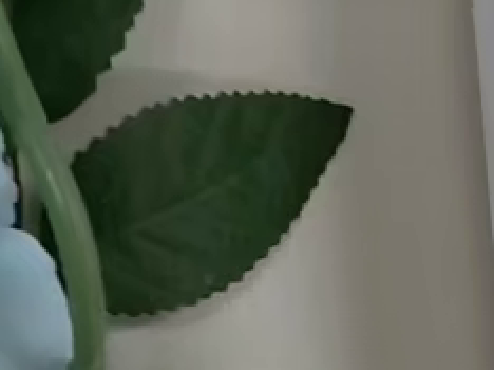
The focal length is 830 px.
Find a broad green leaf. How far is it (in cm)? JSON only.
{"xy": [172, 206], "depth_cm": 13.2}
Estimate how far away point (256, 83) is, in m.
0.141
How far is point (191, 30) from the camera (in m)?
0.139
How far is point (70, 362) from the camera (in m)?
0.110
